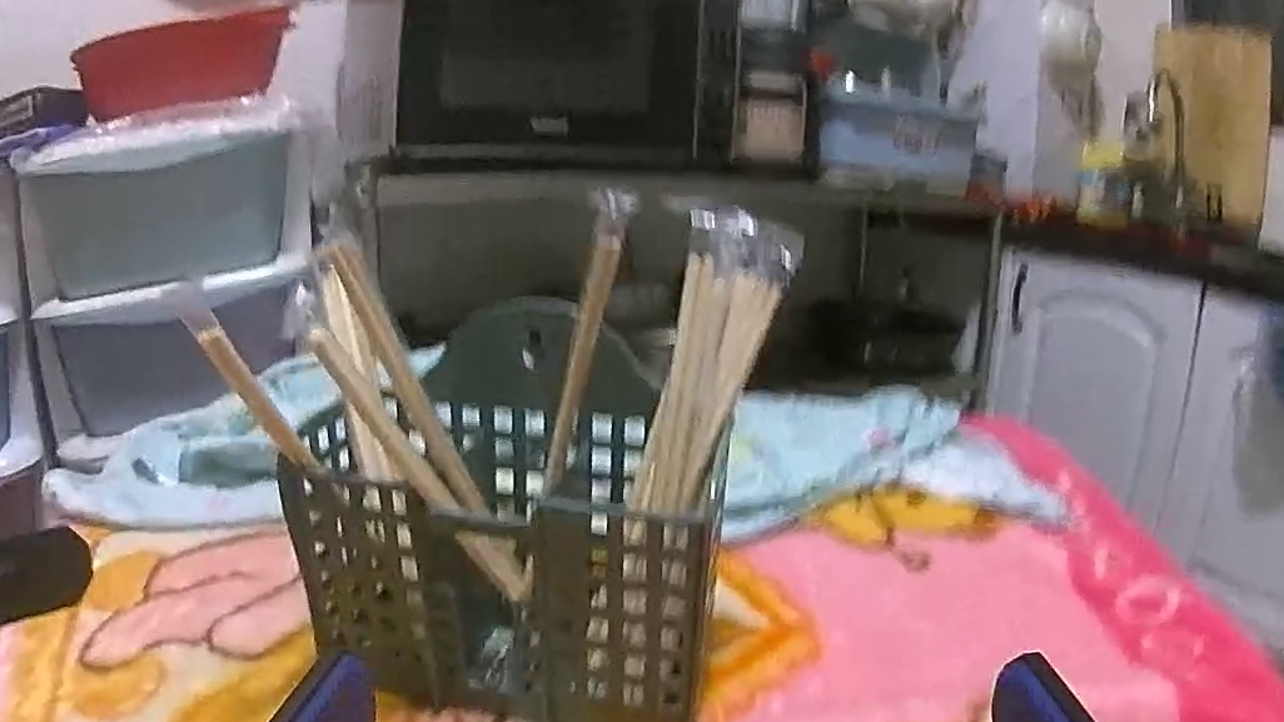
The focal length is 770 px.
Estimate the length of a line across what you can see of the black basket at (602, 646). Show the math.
Actual size ≈ 17.5 cm
Opposite edges: (472, 706), (527, 300)
Apparent size = sqrt((527 - 472)^2 + (706 - 300)^2) = 410 px
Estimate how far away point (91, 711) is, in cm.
26.7
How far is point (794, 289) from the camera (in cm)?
160.4
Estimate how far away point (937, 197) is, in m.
1.225
